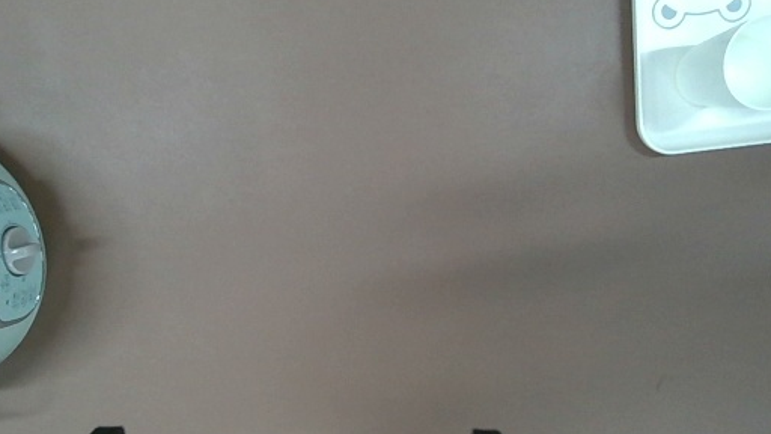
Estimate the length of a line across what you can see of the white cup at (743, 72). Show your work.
Actual span ≈ 6.3 cm
Opposite edges: (743, 24), (743, 104)
Span in pixels = 104 − 24 = 80 px
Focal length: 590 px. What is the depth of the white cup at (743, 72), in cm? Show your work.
Distance = focal length × actual span / span in pixels = 590 × 6.3 / 80 = 46.5 cm
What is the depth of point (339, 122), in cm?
55.1
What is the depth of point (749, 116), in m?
0.55
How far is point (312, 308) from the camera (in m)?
0.58
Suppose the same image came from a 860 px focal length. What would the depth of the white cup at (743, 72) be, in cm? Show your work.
Distance = focal length × actual span / span in pixels = 860 × 6.3 / 80 = 67.7 cm
